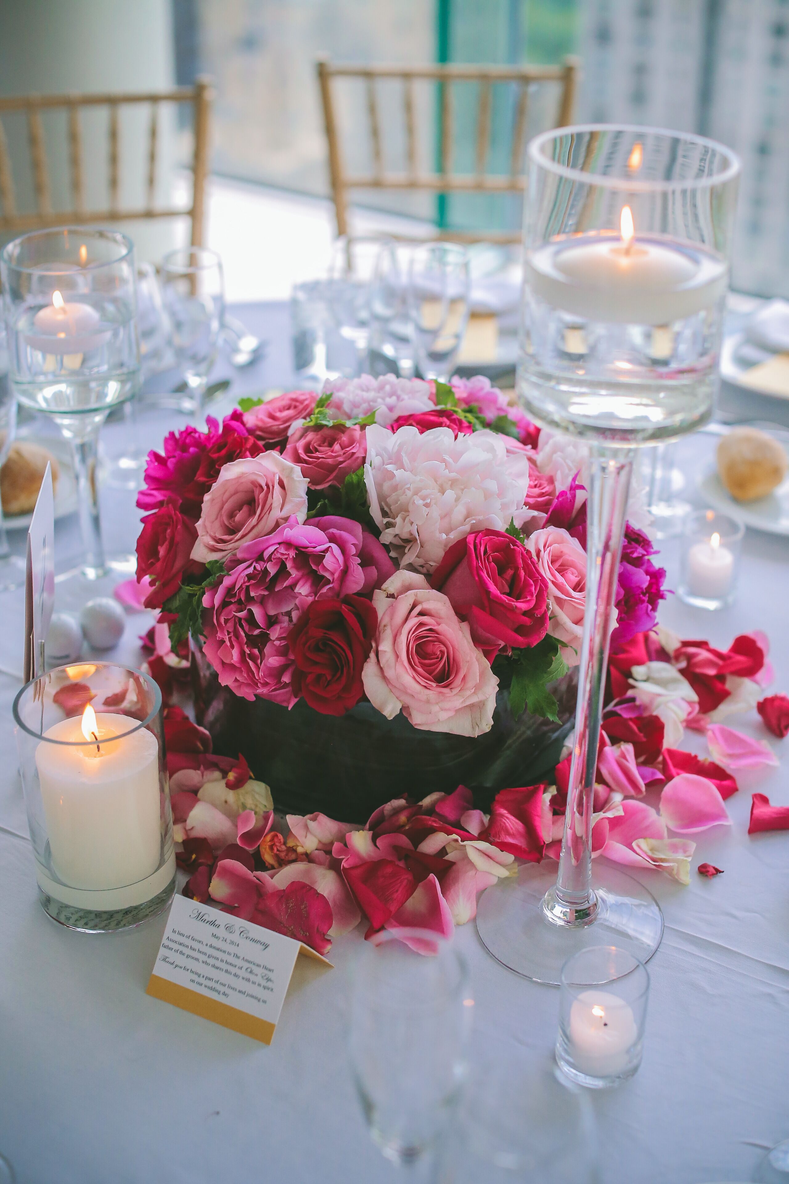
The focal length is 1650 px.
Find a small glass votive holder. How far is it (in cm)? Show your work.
Location: (96, 795)
Opposite edges: (82, 664), (112, 930)
Size in pixels = sqrt((112 - 82)^2 + (930 - 664)^2) = 268 px
Actual size ≈ 13.5 cm
Depth = focal length * actual size / size in pixels = 1650 * 13.5 / 268 = 83.1 cm
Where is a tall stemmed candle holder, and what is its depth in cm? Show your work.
Location: (619, 403)
Opposite edges: (554, 983), (636, 130)
Size in pixels = sqrt((636 - 554)^2 + (983 - 130)^2) = 857 px
Actual size ≈ 36.1 cm
Depth = focal length * actual size / size in pixels = 1650 * 36.1 / 857 = 69.5 cm
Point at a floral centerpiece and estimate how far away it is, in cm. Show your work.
Location: (382, 574)
Opposite edges: (145, 528), (648, 628)
Size in pixels = sqrt((648 - 145)^2 + (628 - 528)^2) = 513 px
Actual size ≈ 26.5 cm
Depth = focal length * actual size / size in pixels = 1650 * 26.5 / 513 = 85.2 cm
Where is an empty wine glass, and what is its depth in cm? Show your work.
Location: (409, 1038)
Opposite edges: (405, 1161), (412, 930)
Size in pixels = sqrt((412 - 405)^2 + (1161 - 930)^2) = 231 px
Actual size ≈ 9.3 cm
Depth = focal length * actual size / size in pixels = 1650 * 9.3 / 231 = 66.4 cm
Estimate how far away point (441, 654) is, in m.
0.811
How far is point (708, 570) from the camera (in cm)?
113.0
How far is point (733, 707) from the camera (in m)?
1.020
